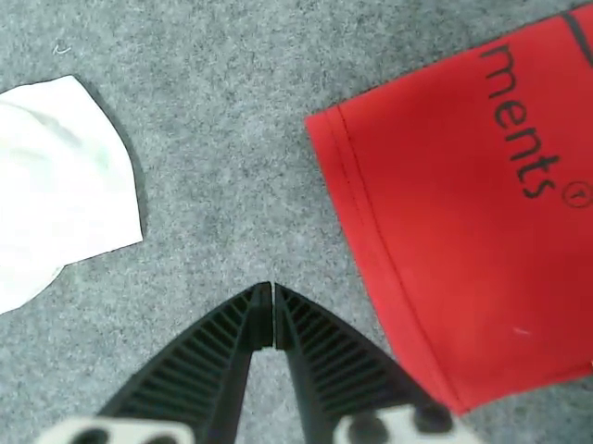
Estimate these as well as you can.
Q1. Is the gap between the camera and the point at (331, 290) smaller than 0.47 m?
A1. Yes.

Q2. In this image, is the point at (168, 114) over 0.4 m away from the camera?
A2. No.

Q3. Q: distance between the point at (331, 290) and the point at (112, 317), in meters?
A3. About 0.120 m.

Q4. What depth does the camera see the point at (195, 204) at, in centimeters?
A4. About 21.2 cm.

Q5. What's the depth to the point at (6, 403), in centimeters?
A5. About 24.2 cm.

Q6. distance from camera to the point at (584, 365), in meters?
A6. About 0.179 m.

